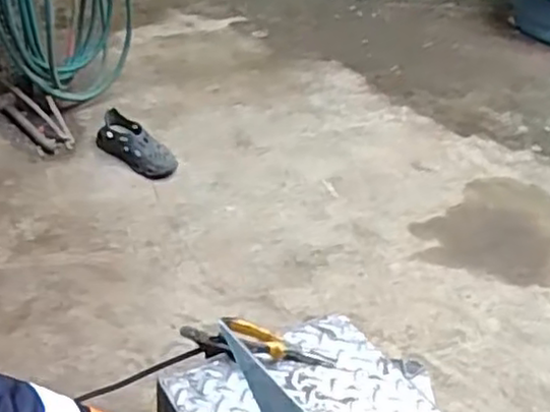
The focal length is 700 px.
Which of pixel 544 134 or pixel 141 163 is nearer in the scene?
pixel 141 163

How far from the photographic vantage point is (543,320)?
5.193 ft

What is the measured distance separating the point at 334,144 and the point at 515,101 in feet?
2.392

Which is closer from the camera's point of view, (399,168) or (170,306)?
(170,306)

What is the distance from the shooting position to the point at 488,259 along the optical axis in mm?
1738

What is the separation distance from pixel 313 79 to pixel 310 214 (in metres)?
0.863

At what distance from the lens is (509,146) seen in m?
2.192

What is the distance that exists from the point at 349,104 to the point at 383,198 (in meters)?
0.583

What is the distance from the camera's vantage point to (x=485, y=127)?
226.9 cm

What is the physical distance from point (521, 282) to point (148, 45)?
1579 millimetres

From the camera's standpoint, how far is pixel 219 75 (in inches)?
98.50

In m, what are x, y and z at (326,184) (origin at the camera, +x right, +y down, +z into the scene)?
(0.133, -0.057, 1.941)

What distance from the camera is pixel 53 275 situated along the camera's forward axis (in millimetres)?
1514

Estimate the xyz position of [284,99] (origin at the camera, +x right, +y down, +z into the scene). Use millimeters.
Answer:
(23, -357, 2386)

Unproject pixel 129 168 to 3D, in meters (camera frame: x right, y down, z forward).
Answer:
(-0.395, -0.102, 1.866)

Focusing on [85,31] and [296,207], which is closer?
[296,207]

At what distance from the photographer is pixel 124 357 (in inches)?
53.49

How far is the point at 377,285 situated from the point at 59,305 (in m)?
0.707

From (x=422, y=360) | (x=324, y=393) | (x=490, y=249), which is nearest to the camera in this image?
(x=324, y=393)

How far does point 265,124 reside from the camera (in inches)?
87.11

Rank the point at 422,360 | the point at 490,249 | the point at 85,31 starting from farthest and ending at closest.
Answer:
the point at 85,31
the point at 490,249
the point at 422,360

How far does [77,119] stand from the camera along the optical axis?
2.126m

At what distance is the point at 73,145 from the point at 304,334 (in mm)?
1181
